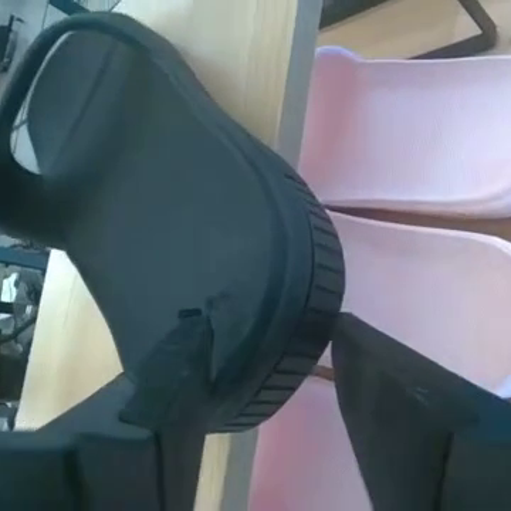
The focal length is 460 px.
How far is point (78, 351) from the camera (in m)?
0.233
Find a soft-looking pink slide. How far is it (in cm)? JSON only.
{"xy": [444, 136], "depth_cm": 22.8}
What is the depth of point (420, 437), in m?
0.067
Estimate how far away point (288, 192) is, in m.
0.114
